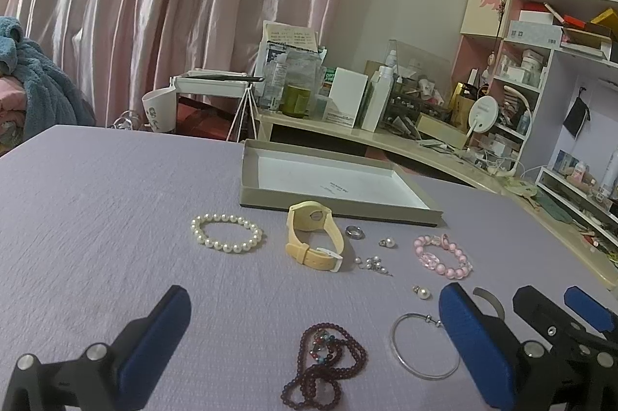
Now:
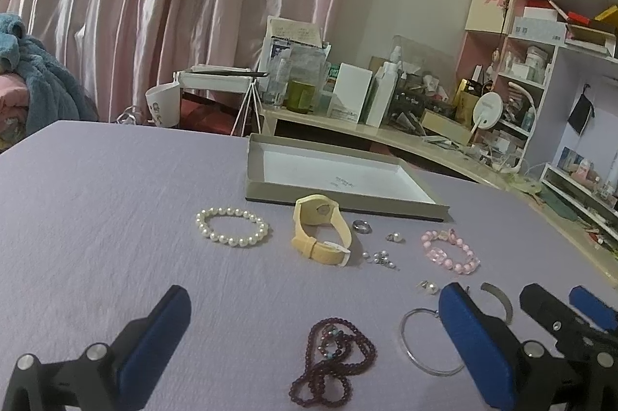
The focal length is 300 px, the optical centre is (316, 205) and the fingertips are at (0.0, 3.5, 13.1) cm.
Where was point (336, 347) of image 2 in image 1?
[328, 352]
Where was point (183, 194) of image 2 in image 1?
[179, 199]
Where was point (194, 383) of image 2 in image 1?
[191, 384]
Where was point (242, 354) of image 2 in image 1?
[237, 357]
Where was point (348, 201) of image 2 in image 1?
[341, 207]
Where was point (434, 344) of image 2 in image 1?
[426, 348]
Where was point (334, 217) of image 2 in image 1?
[327, 223]
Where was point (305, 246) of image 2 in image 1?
[298, 252]
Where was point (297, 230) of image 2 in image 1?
[290, 236]
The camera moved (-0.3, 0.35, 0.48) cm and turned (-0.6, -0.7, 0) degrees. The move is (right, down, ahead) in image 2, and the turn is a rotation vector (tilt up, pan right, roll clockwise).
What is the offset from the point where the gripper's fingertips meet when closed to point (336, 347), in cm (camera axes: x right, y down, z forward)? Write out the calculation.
Match in image 1: (328, 352)
Lens distortion: too large to triangulate
Depth by eye ≈ 20.0 cm
Right of the camera ≈ 1.5 cm
Down from the camera ≈ 10.4 cm
From the fingertips = (right, down, depth) - fingertips = (1.5, 10.4, 20.0) - (0.0, 3.5, 13.1) = (1.5, 6.9, 6.9) cm
Is that point where the fingertips would close? no
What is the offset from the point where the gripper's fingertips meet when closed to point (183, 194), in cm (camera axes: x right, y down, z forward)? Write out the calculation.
Match in image 1: (179, 199)
Lens distortion: small
Without the rotation = (179, 199) rotated by (0.6, 0.7, 0) degrees = (183, 196)
Parallax in y = 196 - 194 = 2 px, too small to triangulate
Depth by eye ≈ 33.1 cm
Right of the camera ≈ -15.9 cm
Down from the camera ≈ -1.3 cm
From the fingertips = (right, down, depth) - fingertips = (-15.9, -1.3, 33.1) - (0.0, 3.5, 13.1) = (-15.9, -4.8, 20.0) cm
Is that point where the fingertips would close? no
